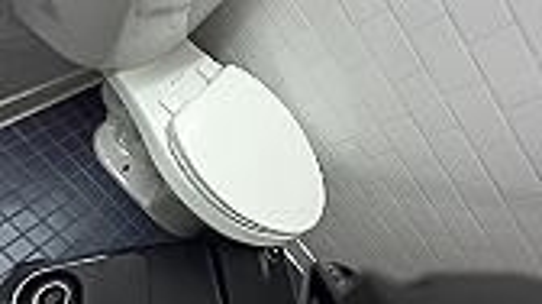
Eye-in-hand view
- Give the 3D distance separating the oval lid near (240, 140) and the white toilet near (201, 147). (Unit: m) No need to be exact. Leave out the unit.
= 0.10
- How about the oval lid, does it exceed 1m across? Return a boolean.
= False
